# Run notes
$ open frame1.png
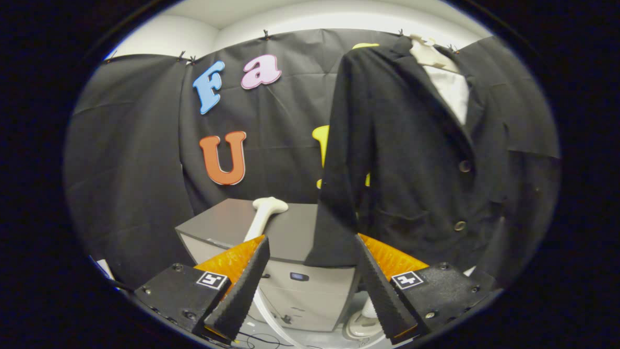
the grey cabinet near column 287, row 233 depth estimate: 14.4 inches
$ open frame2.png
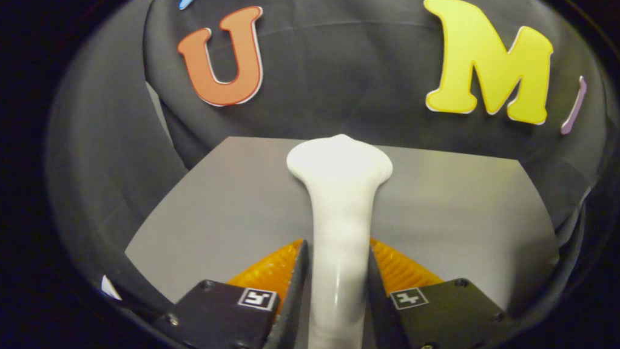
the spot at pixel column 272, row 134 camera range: 18.7 inches
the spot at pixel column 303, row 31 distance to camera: 10.7 inches
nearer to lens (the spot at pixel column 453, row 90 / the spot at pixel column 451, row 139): the spot at pixel column 453, row 90
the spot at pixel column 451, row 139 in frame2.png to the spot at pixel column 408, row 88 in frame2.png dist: 6.9 inches
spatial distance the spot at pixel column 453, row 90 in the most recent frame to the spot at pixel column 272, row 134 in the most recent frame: 16.9 inches
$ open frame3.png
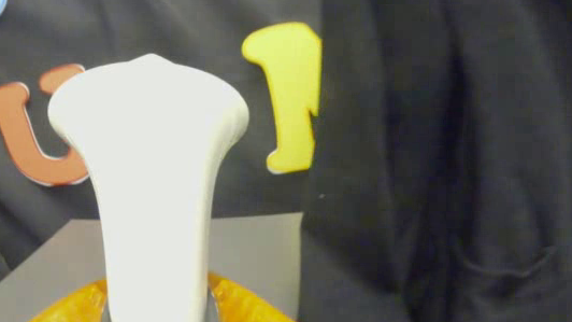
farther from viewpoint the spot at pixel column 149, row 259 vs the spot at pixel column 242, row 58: the spot at pixel column 242, row 58
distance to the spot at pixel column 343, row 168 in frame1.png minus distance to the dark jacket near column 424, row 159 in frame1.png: 3.6 inches
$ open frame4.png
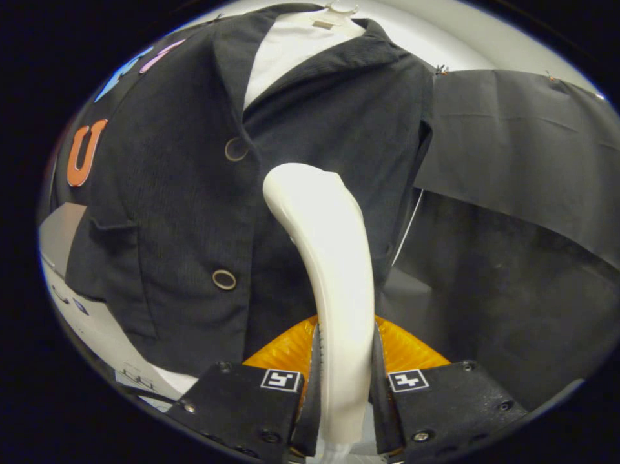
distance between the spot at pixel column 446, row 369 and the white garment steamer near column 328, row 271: 3.4 inches
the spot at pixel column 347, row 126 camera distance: 6.9 inches
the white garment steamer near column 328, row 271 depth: 4.5 inches
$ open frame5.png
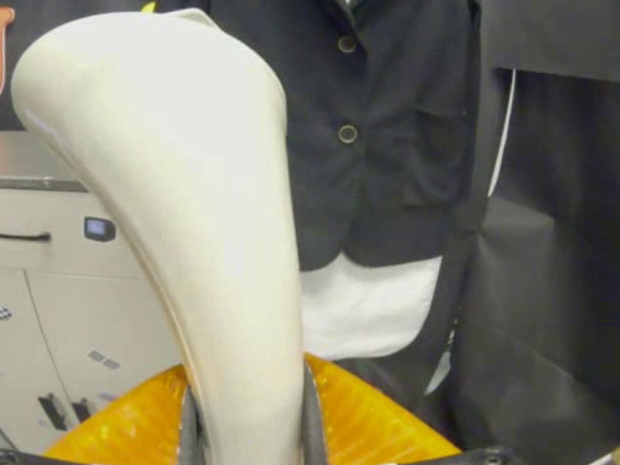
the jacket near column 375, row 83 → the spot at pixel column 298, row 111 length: 4.0 inches
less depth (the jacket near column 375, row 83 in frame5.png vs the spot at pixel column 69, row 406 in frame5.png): the jacket near column 375, row 83 in frame5.png
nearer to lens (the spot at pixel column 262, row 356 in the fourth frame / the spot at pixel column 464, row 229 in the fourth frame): the spot at pixel column 262, row 356 in the fourth frame
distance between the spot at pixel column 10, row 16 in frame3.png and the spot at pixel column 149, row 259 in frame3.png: 29.7 inches
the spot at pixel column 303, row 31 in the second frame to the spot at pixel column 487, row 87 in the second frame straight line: 15.7 inches
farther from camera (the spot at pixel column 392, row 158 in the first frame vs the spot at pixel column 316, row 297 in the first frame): the spot at pixel column 316, row 297 in the first frame
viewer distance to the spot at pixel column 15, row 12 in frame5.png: 23.6 inches
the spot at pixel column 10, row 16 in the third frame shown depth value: 19.5 inches
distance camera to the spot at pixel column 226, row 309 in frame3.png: 4.4 inches
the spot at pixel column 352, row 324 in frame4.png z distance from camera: 4.1 inches
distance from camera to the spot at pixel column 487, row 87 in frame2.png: 8.9 inches
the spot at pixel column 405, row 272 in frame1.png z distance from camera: 2.8 inches
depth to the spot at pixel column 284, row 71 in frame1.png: 24.8 inches
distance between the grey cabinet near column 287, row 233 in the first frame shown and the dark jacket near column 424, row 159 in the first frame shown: 12.9 inches
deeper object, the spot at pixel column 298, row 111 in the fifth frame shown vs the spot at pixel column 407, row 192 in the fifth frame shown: the spot at pixel column 407, row 192 in the fifth frame shown
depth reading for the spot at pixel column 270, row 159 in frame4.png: 6.4 inches
